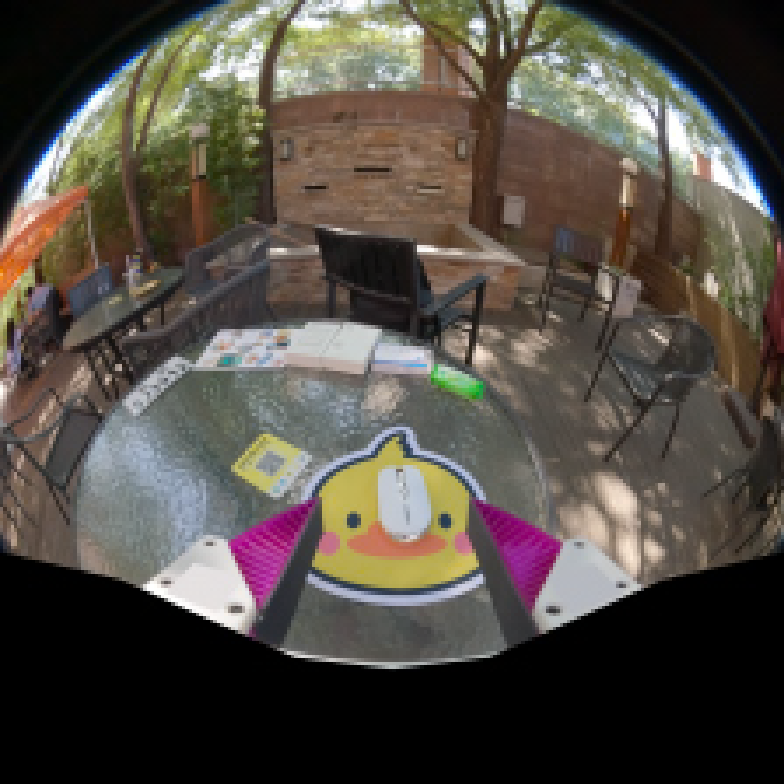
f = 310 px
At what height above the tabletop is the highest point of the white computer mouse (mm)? about 30 millimetres
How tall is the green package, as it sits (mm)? about 21 millimetres
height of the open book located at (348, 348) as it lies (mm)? about 29 millimetres
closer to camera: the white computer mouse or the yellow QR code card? the white computer mouse
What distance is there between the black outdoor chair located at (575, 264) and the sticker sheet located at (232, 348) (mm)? about 4102 millimetres
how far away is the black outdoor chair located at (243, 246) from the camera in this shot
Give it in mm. about 2008 millimetres
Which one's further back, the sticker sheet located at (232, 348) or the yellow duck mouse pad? the sticker sheet
